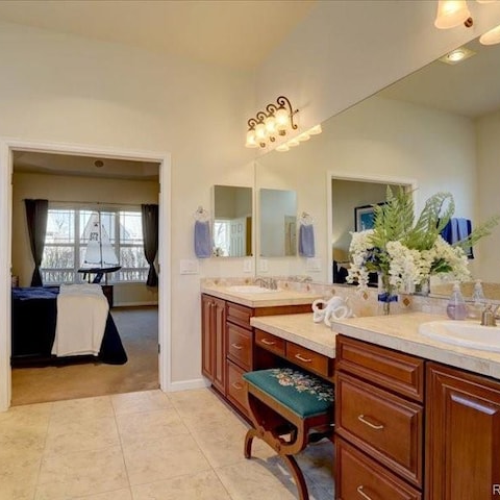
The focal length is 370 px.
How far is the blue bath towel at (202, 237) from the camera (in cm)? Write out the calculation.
Edges: (202, 220), (203, 258)
Actual size ≈ 33.8 cm
Apparent size = √((203 − 202)² + (258 − 220)²) = 38 px
Depth = focal length × actual size ÷ apparent size = 370 × 33.8 ÷ 38 = 329.1 cm
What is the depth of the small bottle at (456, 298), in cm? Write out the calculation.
Edges: (456, 281), (456, 320)
Actual size ≈ 17.2 cm
Apparent size = 320 − 281 = 39 px
Depth = focal length × actual size ÷ apparent size = 370 × 17.2 ÷ 39 = 163.2 cm
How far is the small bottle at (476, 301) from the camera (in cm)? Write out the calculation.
Edges: (480, 280), (473, 318)
Actual size ≈ 17.5 cm
Apparent size = √((480 − 473)² + (318 − 280)²) = 39 px
Depth = focal length × actual size ÷ apparent size = 370 × 17.5 ÷ 39 = 166.0 cm
